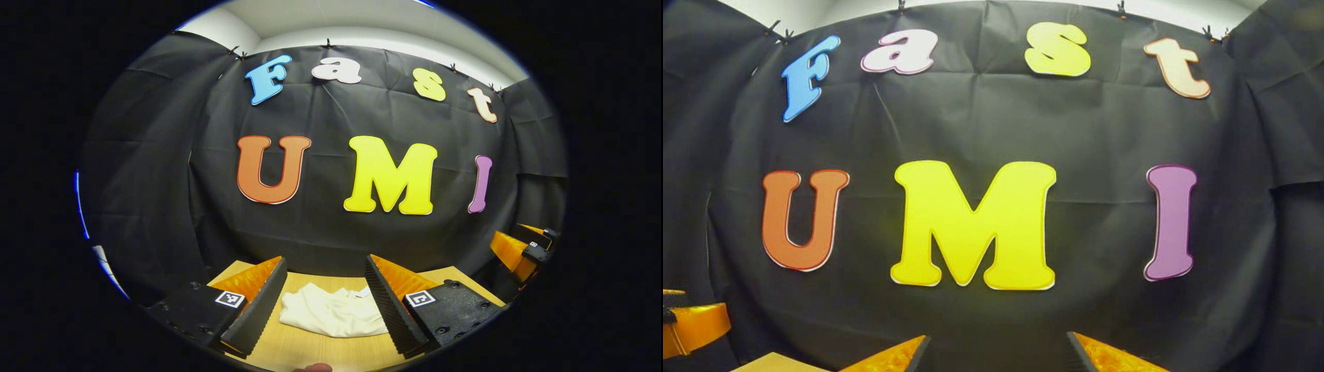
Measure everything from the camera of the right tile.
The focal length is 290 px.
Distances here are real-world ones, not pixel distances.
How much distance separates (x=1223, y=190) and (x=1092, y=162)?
0.413 metres

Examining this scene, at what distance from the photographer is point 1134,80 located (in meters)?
0.740

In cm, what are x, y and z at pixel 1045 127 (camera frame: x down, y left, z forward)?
(-16.8, -13.0, 68.2)

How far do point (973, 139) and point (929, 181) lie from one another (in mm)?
156

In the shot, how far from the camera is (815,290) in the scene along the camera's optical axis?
21.83 inches

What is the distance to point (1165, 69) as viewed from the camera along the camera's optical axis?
0.745 meters

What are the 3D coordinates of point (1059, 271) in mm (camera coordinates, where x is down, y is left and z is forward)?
(203, -140, 559)

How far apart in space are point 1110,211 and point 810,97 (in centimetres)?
99.1

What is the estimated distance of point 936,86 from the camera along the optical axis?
715 millimetres

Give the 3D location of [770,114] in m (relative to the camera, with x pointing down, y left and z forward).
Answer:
(-0.321, 0.803, 0.747)

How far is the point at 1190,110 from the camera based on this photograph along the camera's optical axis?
68.3 cm

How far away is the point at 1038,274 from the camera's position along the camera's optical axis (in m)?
0.558

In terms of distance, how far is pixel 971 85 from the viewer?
73.3 cm

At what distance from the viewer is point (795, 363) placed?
0.495 metres

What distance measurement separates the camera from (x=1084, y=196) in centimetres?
61.4

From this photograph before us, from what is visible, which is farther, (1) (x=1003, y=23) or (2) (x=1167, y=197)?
(1) (x=1003, y=23)

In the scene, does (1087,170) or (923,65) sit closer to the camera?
(1087,170)

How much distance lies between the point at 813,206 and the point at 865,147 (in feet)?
0.738

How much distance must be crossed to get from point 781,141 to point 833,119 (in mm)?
214

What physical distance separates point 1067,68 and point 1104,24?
349 mm

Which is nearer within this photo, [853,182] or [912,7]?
[853,182]
